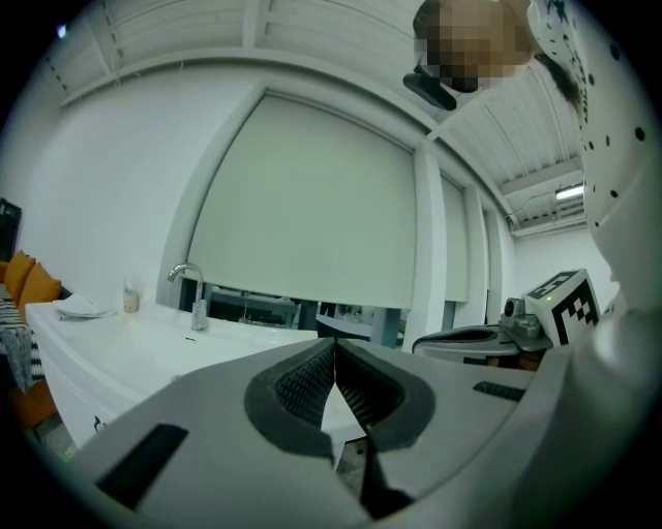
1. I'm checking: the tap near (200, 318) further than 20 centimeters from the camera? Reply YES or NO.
YES
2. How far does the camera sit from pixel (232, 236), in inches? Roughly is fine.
28 inches
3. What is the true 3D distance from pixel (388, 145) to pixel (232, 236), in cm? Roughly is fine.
141 centimeters
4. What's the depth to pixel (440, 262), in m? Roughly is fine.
1.02 meters
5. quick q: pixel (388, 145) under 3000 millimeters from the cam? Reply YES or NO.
YES
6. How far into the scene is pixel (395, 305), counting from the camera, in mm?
1028 millimeters
